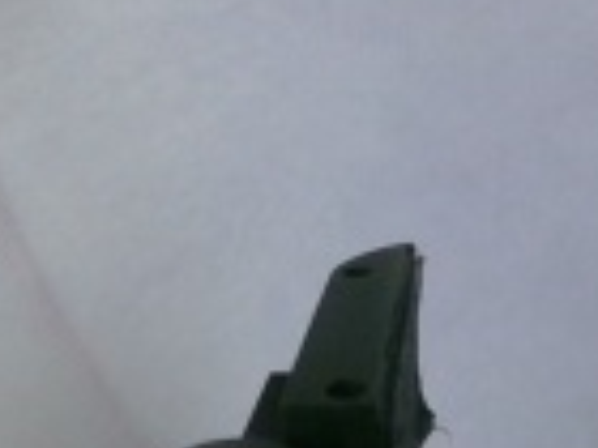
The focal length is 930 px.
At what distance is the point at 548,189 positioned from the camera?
20.1 centimetres

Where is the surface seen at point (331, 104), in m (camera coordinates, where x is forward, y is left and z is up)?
(0.239, -0.009, 0.030)

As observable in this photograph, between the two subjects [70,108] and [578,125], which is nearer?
[578,125]

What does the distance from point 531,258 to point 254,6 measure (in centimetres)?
12.3

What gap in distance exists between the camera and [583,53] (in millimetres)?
221

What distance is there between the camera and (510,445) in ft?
0.557

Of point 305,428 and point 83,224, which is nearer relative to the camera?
point 305,428

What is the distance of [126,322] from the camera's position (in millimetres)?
221

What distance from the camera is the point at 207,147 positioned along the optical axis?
246 mm

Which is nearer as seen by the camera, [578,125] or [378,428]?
[378,428]

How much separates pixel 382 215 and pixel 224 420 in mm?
57

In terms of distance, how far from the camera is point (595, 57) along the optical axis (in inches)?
8.61

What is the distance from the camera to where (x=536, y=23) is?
232 mm

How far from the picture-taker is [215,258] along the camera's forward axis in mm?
223

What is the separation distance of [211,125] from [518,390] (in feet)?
0.374

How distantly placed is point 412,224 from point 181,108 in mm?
80

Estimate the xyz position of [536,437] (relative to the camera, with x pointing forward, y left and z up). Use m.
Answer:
(0.169, -0.044, -0.040)

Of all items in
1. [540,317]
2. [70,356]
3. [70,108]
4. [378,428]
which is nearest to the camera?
[378,428]

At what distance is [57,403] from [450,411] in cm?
8.8

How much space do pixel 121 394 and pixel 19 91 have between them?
4.48 inches

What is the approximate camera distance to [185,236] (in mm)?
230

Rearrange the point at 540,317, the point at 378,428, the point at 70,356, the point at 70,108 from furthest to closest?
1. the point at 70,108
2. the point at 70,356
3. the point at 540,317
4. the point at 378,428

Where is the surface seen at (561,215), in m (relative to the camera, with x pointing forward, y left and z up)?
(0.196, -0.057, 0.002)
